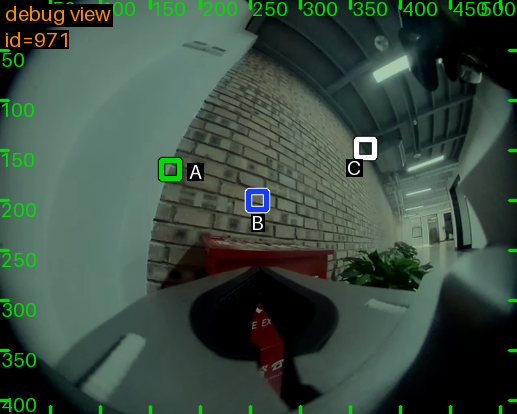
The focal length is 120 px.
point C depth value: 83.1in
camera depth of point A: 13.2in
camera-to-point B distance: 18.7in
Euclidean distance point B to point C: 128.0in
